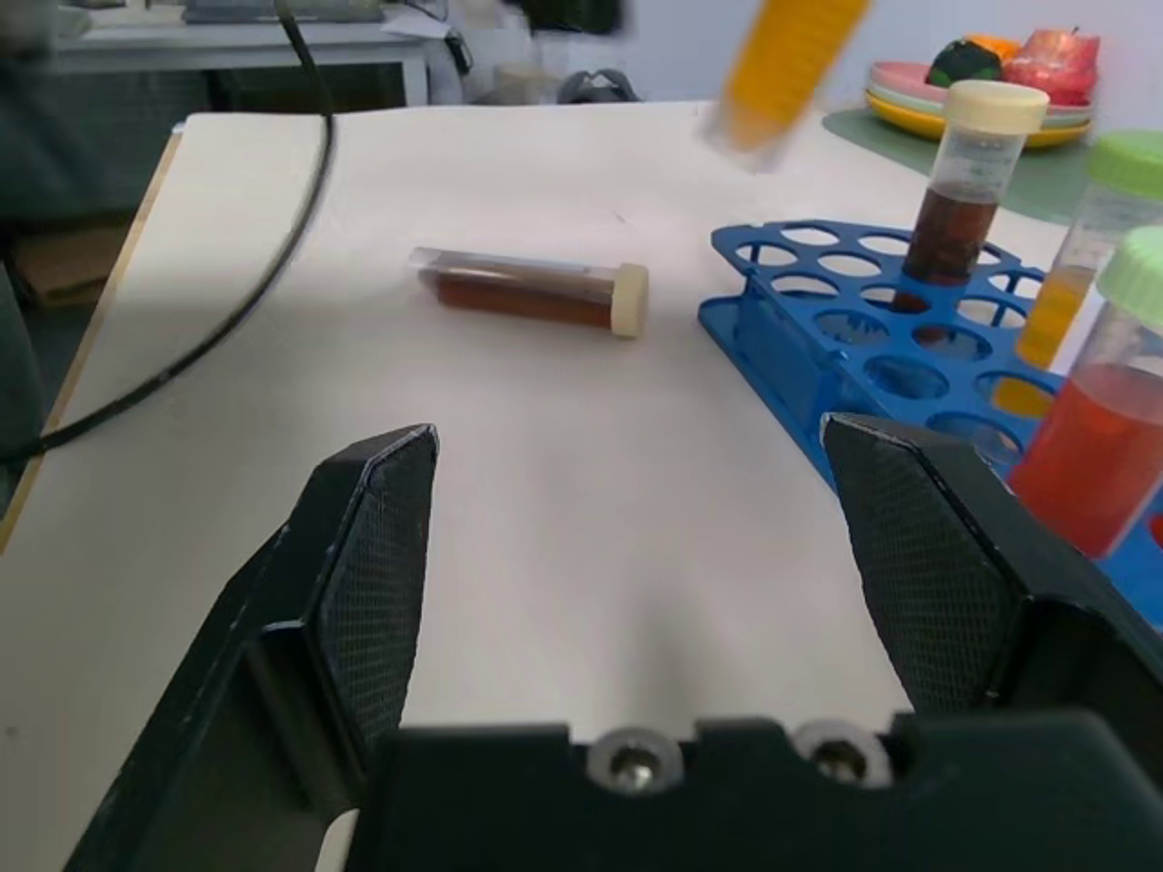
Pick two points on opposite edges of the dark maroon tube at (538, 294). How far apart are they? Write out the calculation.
Actual span ≈ 10.6 cm
Edge pixels: (425, 285), (646, 303)
Span in the image = √((646 − 425)² + (303 − 285)²) = 222 px
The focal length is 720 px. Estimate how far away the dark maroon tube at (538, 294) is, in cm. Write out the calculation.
Depth = focal length × actual span ÷ span in the image = 720 × 10.6 ÷ 222 = 34.4 cm
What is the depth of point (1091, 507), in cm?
17.2
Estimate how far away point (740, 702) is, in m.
0.186
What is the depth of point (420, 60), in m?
1.119
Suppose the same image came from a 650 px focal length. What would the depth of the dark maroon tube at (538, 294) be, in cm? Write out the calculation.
Depth = focal length × actual span ÷ span in the image = 650 × 10.6 ÷ 222 = 31.0 cm
